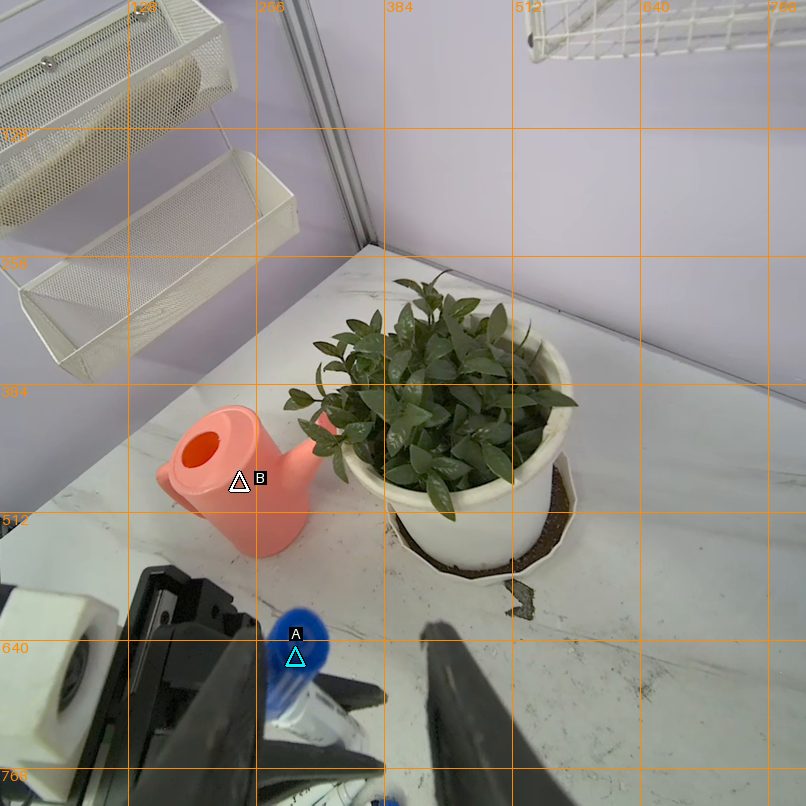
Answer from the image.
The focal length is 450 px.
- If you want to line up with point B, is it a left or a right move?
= left
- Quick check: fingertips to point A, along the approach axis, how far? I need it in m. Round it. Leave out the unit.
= 0.01
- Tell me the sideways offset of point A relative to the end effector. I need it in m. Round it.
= left: 0.01
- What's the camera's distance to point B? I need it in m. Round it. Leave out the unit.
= 0.39
